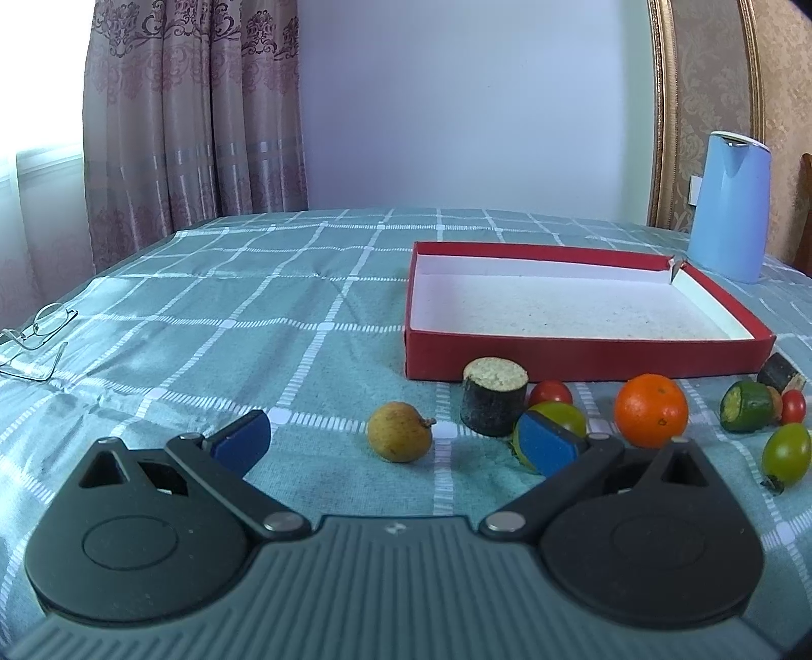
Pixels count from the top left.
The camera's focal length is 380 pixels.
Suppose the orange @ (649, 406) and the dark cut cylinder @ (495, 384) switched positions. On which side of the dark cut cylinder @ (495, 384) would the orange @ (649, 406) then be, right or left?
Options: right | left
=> left
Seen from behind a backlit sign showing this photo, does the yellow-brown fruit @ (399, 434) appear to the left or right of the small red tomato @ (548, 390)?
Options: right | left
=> right
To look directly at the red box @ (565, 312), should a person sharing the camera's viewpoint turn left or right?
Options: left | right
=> right
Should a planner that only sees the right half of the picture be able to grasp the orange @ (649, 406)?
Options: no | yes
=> yes
